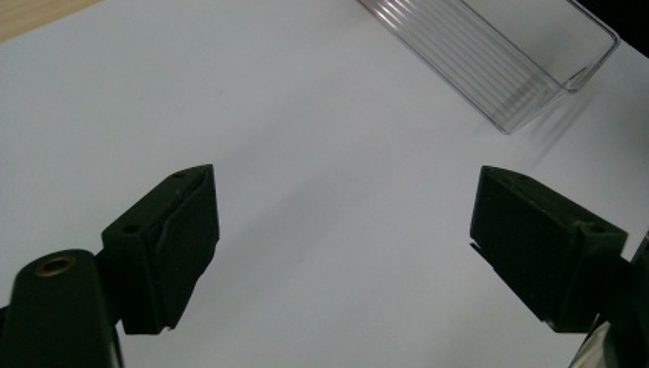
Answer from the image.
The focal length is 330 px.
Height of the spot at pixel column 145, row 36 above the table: 0.0 cm
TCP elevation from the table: 15.1 cm
